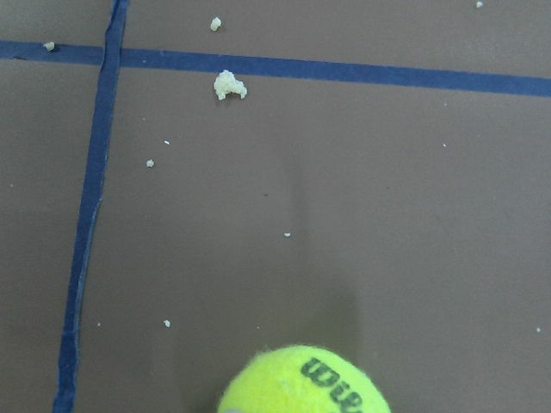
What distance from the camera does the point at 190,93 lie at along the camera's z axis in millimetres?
199

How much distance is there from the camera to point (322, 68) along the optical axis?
20.1cm

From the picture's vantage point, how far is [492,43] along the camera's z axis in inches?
7.96

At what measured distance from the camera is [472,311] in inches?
7.35

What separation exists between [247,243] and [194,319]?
1.70 inches

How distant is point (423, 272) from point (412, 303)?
0.015 meters

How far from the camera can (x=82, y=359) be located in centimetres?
18.4

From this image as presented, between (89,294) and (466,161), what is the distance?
0.191 m

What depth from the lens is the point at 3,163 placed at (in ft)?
0.638

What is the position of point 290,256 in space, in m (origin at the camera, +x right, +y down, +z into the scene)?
(0.007, 0.023, 0.190)

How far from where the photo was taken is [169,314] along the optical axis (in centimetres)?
18.6

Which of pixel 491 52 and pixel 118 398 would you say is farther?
pixel 491 52

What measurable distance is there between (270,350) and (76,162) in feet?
0.426

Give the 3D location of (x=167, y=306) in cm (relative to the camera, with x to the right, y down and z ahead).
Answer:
(-5.1, 4.6, 18.7)

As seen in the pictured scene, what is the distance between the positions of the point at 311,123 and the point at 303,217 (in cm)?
4.7

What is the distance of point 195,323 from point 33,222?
3.61 inches

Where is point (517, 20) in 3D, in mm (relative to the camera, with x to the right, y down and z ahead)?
(124, -97, 204)

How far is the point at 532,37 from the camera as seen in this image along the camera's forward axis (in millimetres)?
203

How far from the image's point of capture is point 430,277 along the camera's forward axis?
0.619 ft

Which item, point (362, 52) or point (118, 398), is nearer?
point (118, 398)
